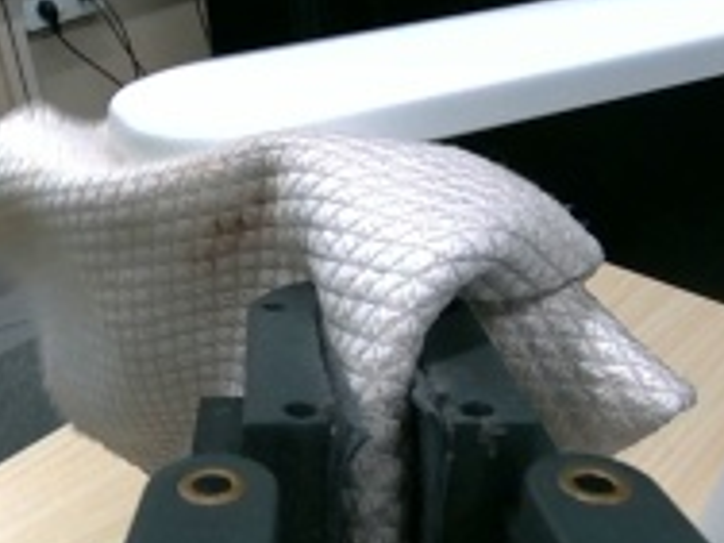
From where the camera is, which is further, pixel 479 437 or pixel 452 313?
pixel 452 313

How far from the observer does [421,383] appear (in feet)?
0.29

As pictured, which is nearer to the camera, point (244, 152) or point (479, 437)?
point (479, 437)

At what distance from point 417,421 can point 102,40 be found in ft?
5.81

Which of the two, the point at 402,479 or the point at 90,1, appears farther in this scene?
the point at 90,1

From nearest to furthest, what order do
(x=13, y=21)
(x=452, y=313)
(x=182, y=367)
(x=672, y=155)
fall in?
(x=452, y=313) < (x=182, y=367) < (x=672, y=155) < (x=13, y=21)

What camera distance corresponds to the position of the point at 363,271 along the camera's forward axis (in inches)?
3.76

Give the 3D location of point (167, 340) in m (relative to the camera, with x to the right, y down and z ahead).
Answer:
(-0.032, 0.011, 0.133)

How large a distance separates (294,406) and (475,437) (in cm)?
1.7

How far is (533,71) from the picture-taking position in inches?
6.07

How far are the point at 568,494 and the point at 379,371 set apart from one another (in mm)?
26

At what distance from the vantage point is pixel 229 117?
119 millimetres

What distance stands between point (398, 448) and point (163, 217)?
0.170ft

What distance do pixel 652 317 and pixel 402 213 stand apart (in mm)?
548

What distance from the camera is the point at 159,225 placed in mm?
119

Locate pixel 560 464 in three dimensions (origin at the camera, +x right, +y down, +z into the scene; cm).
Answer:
(1.7, 1.7, 7.4)

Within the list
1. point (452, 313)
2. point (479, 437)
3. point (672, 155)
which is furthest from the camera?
point (672, 155)

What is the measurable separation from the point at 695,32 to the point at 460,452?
0.12 metres

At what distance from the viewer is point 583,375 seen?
0.11 meters

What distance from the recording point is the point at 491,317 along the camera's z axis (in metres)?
0.11

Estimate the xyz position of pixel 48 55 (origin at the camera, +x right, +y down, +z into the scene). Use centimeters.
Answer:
(-62.6, -42.9, 162.5)

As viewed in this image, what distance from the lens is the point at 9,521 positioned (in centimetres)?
46.1

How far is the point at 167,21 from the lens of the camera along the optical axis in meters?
1.79
